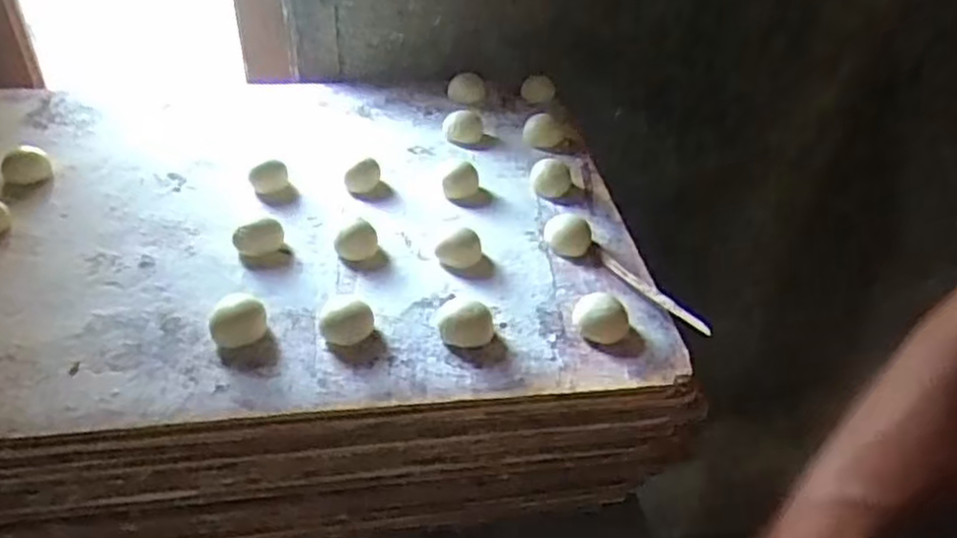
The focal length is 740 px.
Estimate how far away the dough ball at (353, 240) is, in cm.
52.6
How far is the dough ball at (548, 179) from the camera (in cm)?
59.8
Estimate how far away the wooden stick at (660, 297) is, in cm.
49.8
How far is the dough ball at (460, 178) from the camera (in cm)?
58.8
